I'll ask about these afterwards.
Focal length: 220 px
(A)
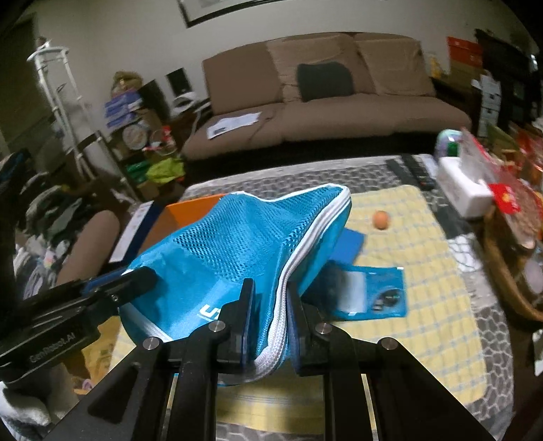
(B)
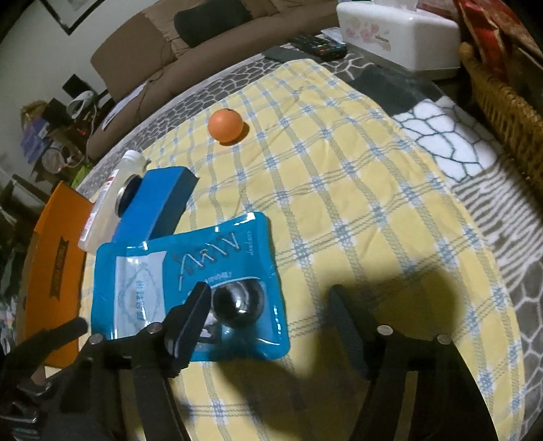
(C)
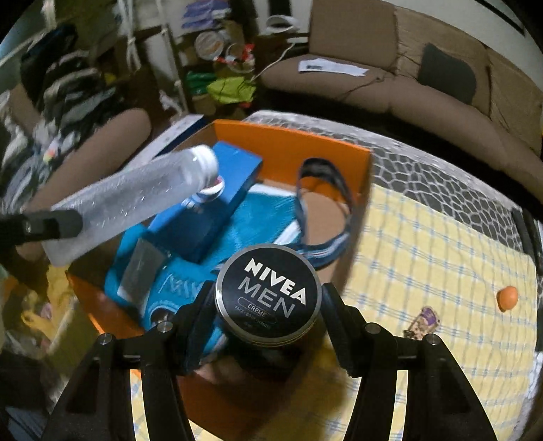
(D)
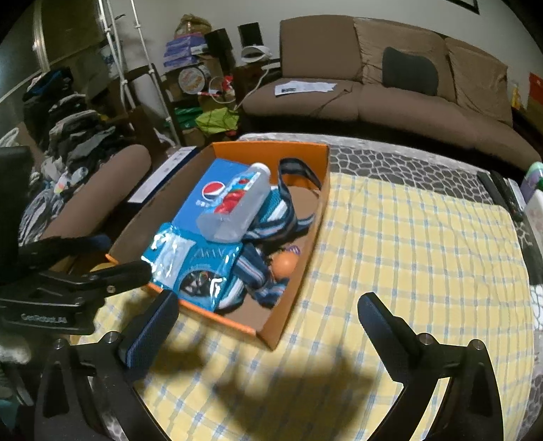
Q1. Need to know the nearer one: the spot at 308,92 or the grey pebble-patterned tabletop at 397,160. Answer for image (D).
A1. the grey pebble-patterned tabletop at 397,160

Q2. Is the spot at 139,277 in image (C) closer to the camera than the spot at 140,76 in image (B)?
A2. yep

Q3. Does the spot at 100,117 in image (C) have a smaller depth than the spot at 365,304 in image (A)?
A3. nope

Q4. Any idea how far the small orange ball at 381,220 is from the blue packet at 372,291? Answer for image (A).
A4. ~170 millimetres

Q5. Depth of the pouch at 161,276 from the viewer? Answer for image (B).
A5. ~145 millimetres

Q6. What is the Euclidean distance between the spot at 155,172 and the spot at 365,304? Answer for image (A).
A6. ~1475 millimetres

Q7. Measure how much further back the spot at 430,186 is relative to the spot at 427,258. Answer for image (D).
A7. ~106 millimetres

